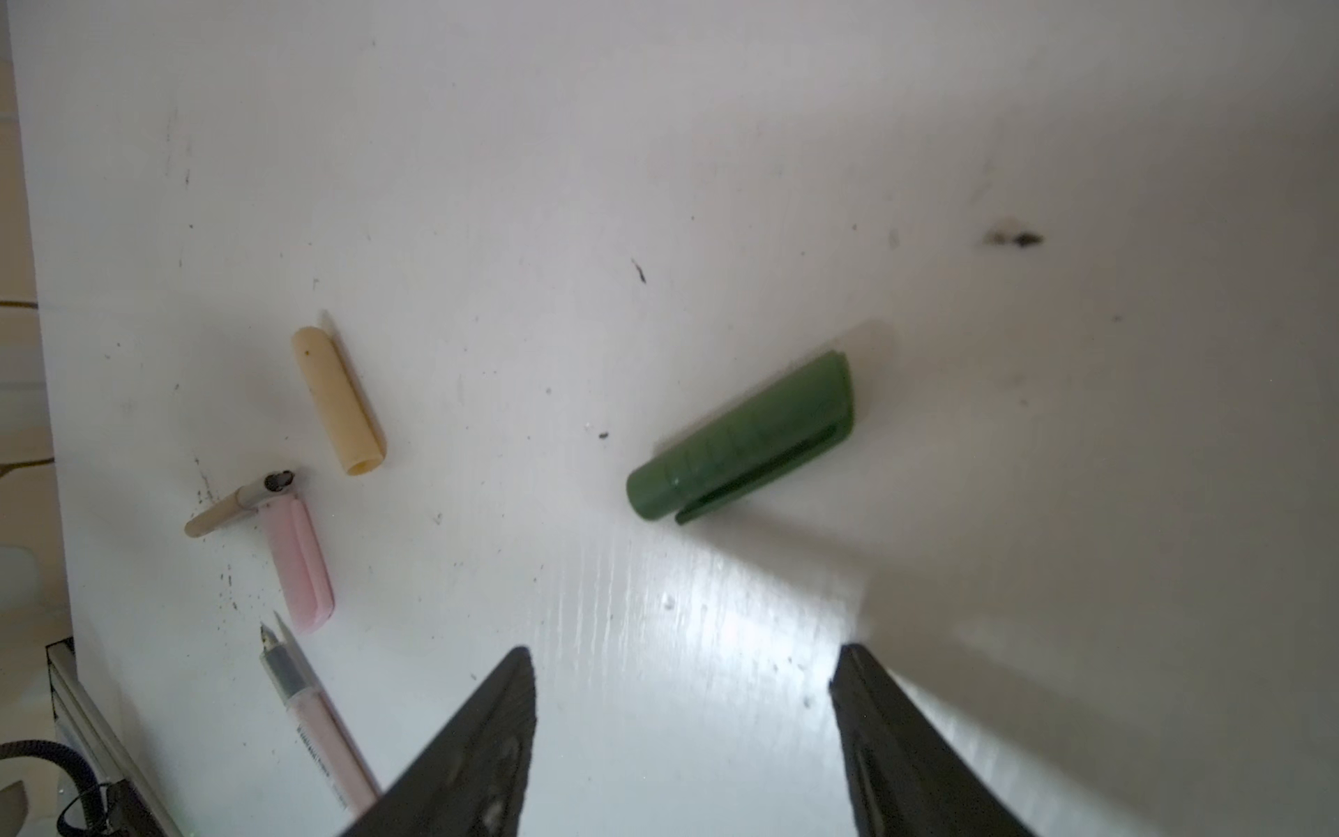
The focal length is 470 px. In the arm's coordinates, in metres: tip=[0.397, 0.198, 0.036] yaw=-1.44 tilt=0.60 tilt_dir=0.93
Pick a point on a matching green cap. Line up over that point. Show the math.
Matching green cap: pixel (739, 438)
Going straight down, the gripper lands at: (729, 611)
Gap right in the picture ≈ 0.007 m
Gap up in the picture ≈ 0.043 m
Picture right, in the arm's axes = (cos(yaw), sin(yaw)) = (cos(-1.44), sin(-1.44)) = (0.130, -0.991)
Picture up, in the arm's axes = (-sin(yaw), cos(yaw)) = (0.991, 0.130)
Move = gap right × picture right + gap up × picture up = 0.007 × (0.130, -0.991) + 0.043 × (0.991, 0.130) = (0.044, -0.001) m
New position = tip + move = (0.397, 0.198) + (0.044, -0.001) = (0.441, 0.197) m
Distance to move = √(0.044² + (-0.001)²) = 0.044 m
Lined up already (within 0.02 m)? 0.044 ≥ 0.02, so no
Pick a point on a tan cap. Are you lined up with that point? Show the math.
Tan cap: pixel (337, 400)
Going straight down, the gripper lands at: (729, 611)
Gap right in the picture ≈ -0.152 m
Gap up in the picture ≈ 0.048 m
Picture right, in the arm's axes = (cos(yaw), sin(yaw)) = (cos(-1.44), sin(-1.44)) = (0.130, -0.991)
Picture up, in the arm's axes = (-sin(yaw), cos(yaw)) = (0.991, 0.130)
Move = gap right × picture right + gap up × picture up = -0.152 × (0.130, -0.991) + 0.048 × (0.991, 0.130) = (0.028, 0.157) m
New position = tip + move = (0.397, 0.198) + (0.028, 0.157) = (0.425, 0.355) m
Distance to move = √(0.028² + 0.157²) = 0.159 m
Lined up (within 0.02 m)? 0.159 ≥ 0.02, so no
